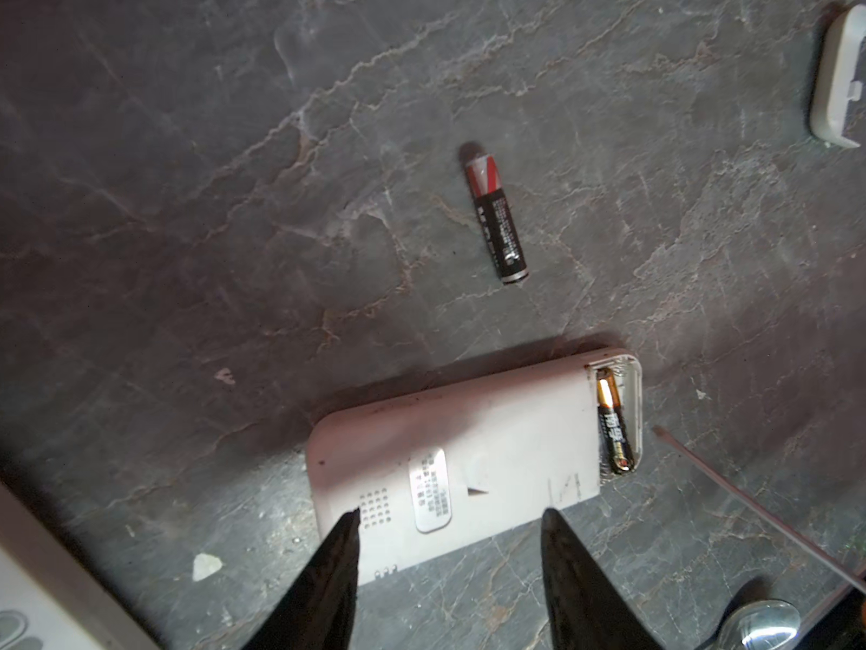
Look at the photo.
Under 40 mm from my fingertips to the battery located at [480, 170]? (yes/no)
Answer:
No.
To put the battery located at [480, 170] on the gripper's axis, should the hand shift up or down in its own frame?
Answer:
Up.
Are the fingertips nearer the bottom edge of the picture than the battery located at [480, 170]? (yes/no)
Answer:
Yes.
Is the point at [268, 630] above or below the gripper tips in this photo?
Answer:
Below.
